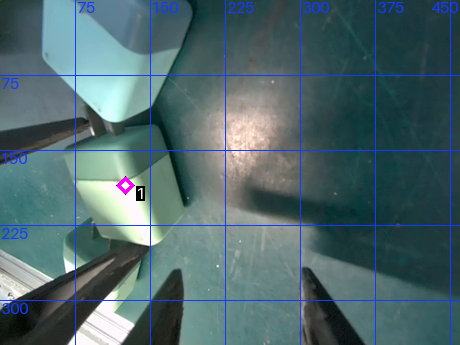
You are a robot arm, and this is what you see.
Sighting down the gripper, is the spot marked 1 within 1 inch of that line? nope
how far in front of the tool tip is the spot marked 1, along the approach 0.8 inches
